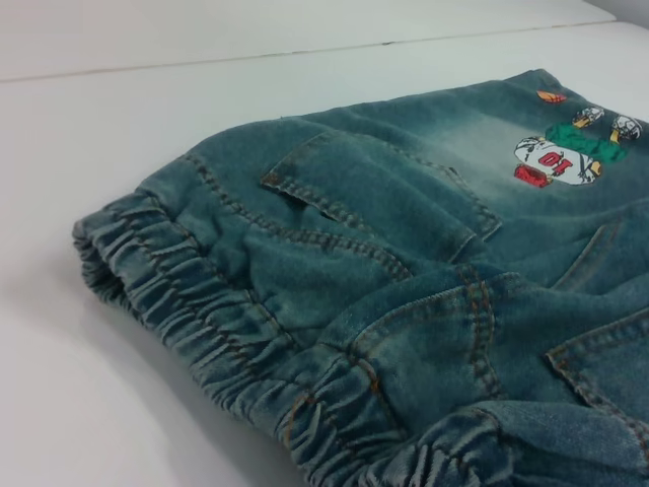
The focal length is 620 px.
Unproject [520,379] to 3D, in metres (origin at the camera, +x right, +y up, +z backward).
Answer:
(0.087, -0.057, -0.267)

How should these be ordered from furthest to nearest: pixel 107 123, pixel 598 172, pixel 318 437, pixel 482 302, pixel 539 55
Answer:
pixel 539 55
pixel 598 172
pixel 107 123
pixel 482 302
pixel 318 437

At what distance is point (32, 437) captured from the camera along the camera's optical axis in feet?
0.70

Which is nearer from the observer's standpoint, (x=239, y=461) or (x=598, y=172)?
(x=239, y=461)

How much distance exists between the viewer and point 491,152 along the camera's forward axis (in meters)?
0.45

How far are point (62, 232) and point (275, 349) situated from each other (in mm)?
129

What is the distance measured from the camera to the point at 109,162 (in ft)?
1.15

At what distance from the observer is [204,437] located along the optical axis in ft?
0.74

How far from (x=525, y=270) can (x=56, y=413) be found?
0.23 meters

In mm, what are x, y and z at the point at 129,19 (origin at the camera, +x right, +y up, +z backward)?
(-157, 189, -519)

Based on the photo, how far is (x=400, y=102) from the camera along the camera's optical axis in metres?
0.47

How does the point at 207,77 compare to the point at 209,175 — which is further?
the point at 207,77

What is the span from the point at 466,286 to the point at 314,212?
9.1cm

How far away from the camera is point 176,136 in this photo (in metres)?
0.39

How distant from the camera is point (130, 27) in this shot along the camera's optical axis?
19.93 inches

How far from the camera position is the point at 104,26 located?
498mm

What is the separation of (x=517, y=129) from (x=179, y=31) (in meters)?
0.29

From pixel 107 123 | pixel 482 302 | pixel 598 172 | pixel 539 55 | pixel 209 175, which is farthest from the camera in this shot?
pixel 539 55

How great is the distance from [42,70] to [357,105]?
219 millimetres

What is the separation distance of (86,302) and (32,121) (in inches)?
6.22

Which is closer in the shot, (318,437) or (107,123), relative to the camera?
(318,437)

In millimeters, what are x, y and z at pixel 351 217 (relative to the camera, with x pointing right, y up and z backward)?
(18, 16, -331)

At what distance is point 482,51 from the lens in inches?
25.52
